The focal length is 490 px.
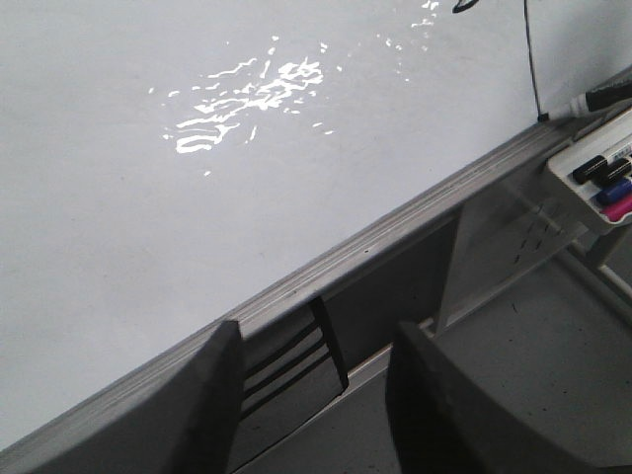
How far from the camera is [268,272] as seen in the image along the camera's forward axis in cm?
27.5

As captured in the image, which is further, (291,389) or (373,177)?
(291,389)

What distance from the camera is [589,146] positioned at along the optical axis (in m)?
0.481

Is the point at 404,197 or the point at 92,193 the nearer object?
the point at 92,193

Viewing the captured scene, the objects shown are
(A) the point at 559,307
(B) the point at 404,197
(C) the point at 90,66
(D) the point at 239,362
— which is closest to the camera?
(D) the point at 239,362

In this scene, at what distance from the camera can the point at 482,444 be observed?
6.8 centimetres

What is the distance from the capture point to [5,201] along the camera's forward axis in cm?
22.4

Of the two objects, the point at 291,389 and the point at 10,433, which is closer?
the point at 10,433

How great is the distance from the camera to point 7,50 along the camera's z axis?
0.214 meters

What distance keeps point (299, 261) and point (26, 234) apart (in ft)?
0.448

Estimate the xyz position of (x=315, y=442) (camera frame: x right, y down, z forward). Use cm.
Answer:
(-0.2, 46.4, 100.7)

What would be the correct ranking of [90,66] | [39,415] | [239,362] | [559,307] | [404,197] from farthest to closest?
[559,307]
[404,197]
[39,415]
[90,66]
[239,362]

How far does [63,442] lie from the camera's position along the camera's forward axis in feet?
0.820

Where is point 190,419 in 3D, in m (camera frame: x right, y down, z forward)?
(-0.019, 0.030, 0.072)

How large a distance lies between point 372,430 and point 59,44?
96.6 cm

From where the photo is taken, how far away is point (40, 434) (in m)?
0.249

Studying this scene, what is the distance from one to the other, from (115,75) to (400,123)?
0.507 ft

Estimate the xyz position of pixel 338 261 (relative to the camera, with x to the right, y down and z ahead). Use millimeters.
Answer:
(13, 26, 286)

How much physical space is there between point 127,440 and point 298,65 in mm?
222

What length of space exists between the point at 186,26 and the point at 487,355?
1.007 metres

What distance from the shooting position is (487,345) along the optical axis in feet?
3.514

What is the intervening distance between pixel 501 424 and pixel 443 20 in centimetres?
25.8

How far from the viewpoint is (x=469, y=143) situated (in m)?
0.305
